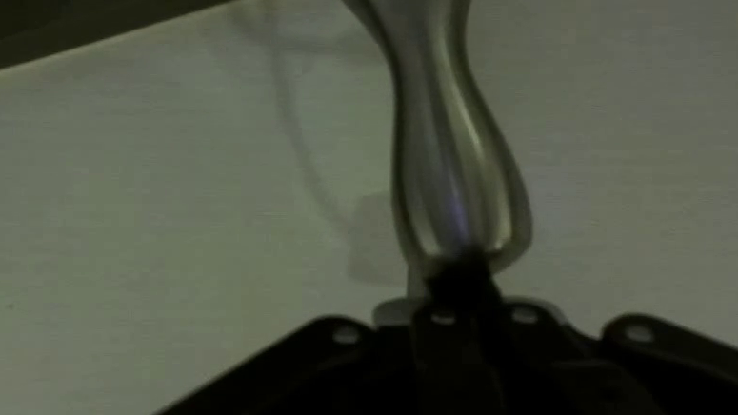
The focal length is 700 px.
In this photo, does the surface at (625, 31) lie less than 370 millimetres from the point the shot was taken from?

Yes.

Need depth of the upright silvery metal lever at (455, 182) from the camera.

145 millimetres.

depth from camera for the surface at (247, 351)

304 millimetres.

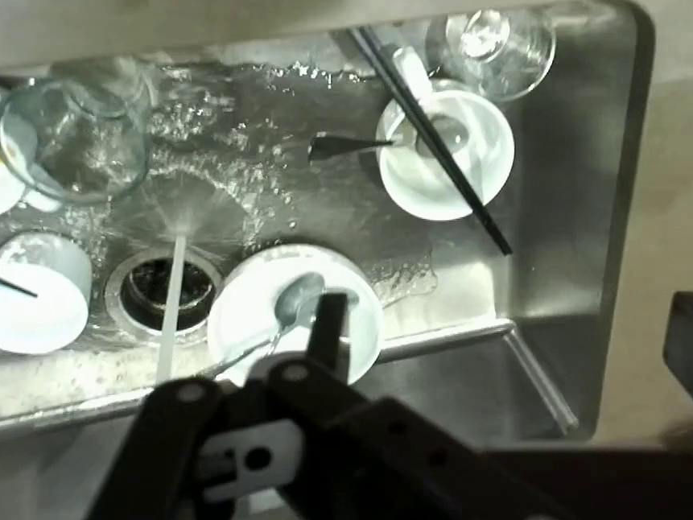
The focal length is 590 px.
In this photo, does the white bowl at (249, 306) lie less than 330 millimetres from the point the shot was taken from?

No.

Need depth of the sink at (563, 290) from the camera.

511 millimetres.

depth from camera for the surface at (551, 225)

499 millimetres.

